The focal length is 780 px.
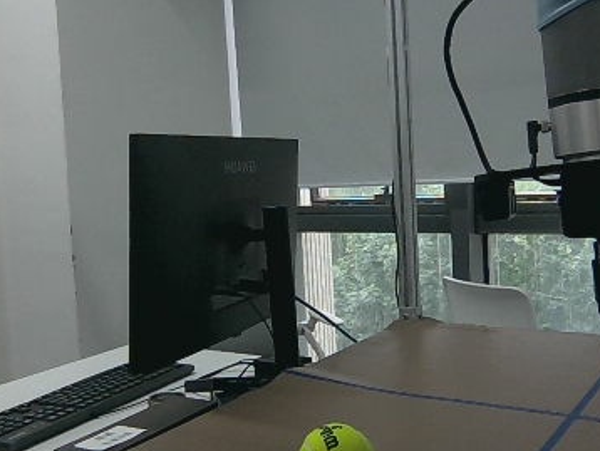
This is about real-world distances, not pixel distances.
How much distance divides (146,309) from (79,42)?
1.54m

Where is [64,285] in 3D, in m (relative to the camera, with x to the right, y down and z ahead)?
(-0.700, 0.179, 2.348)

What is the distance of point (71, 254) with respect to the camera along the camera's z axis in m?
2.32

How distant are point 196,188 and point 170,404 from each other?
30.9 centimetres

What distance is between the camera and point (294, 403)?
38.25 inches

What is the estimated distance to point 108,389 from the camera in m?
1.38

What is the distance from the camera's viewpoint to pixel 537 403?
36.18 inches

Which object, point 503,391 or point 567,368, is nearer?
point 503,391

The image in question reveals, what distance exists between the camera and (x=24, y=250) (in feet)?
7.93

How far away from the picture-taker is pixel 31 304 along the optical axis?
242.2 centimetres

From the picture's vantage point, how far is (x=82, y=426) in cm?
124.6

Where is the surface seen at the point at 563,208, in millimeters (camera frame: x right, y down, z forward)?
(201, -13, 587)

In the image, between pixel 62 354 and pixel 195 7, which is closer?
pixel 62 354

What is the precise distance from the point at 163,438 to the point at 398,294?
62.8 centimetres

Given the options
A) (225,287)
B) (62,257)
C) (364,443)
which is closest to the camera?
(364,443)

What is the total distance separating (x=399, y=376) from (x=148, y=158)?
17.52 inches

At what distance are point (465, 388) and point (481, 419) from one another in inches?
4.73

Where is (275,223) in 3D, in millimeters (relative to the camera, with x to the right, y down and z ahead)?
(-38, -3, 1211)

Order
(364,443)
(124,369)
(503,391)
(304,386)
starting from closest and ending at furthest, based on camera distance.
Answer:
1. (364,443)
2. (503,391)
3. (304,386)
4. (124,369)

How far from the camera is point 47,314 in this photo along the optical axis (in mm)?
2394

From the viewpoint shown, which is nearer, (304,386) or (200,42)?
(304,386)

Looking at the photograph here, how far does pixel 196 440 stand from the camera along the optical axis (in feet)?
2.84

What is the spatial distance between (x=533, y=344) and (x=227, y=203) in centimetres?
52.1
